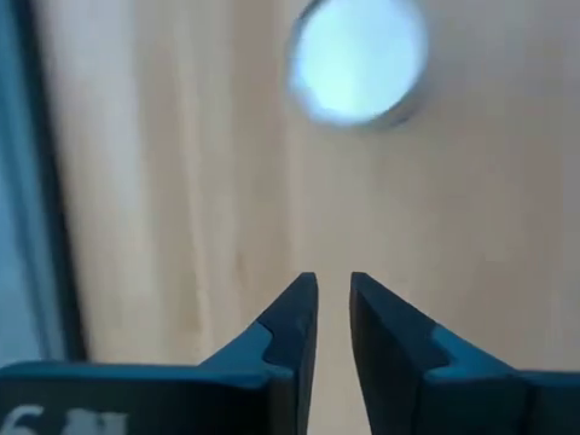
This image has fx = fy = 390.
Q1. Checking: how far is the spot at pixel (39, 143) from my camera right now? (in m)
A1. 0.391 m

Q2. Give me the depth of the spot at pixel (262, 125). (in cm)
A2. 32.1 cm

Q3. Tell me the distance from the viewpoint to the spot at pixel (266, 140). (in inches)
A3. 12.7 in

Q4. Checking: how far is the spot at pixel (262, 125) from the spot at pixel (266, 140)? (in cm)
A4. 1.3 cm

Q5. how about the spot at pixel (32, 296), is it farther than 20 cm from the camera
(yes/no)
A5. yes

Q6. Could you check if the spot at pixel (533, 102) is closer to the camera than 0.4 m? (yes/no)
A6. yes

